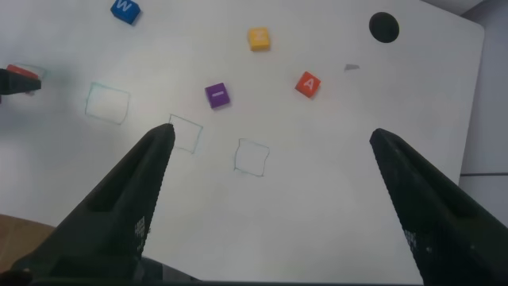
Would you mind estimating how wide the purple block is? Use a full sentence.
The purple block is roughly 2.9 centimetres across.

